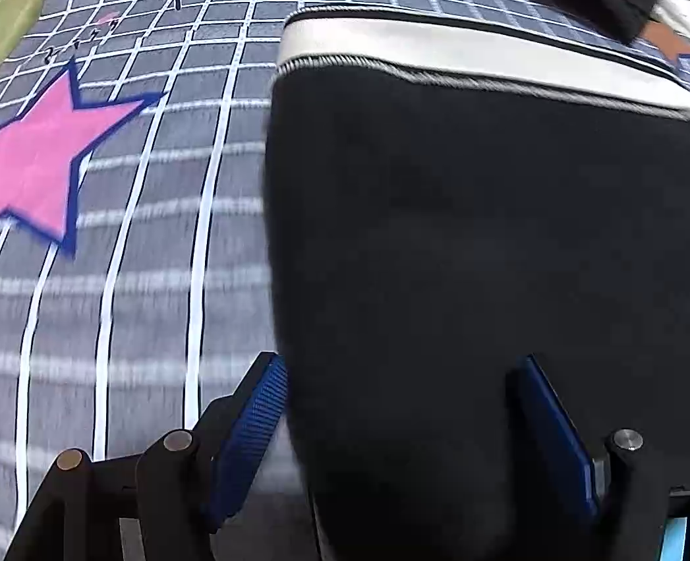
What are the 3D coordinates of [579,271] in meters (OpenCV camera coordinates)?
(0.094, -0.003, 0.144)

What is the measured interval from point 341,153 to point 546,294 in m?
0.098

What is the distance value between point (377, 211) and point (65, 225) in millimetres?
161

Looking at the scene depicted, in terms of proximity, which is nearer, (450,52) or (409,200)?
(409,200)

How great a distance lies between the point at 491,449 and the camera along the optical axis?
0.350 ft

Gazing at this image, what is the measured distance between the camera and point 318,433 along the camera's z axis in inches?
4.57

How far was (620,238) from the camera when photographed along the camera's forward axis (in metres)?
0.152

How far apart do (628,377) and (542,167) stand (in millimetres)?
101

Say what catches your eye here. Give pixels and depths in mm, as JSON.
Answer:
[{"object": "white waistband", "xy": [476, 57], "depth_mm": 182}, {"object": "checked blanket", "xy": [146, 258], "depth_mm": 168}]

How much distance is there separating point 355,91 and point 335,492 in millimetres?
160

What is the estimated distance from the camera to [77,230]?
172 millimetres

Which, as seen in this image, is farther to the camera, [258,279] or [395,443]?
[258,279]

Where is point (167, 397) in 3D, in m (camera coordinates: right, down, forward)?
(-0.068, 0.044, 0.139)

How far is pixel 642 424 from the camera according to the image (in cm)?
11.2

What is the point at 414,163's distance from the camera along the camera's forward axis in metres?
0.158

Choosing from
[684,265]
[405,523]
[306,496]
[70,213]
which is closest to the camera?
[405,523]

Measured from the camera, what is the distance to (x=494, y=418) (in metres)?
0.112

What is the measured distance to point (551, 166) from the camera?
6.50 inches
